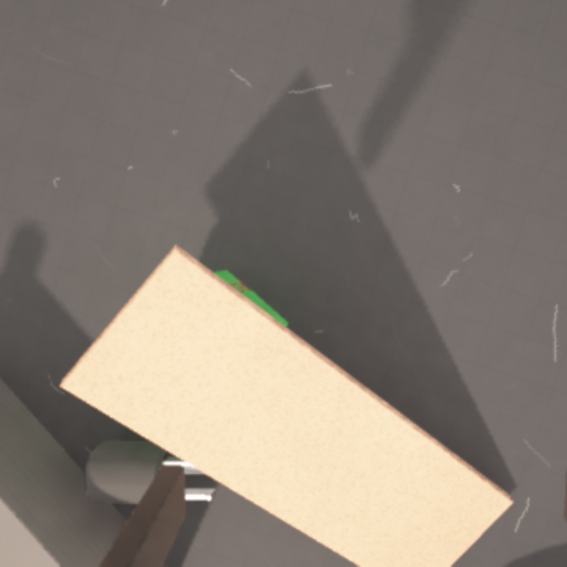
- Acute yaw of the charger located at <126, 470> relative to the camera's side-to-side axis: 1 degree
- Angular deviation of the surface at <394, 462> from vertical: 67 degrees
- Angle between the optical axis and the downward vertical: 10 degrees
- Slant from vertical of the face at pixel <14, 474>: 0 degrees
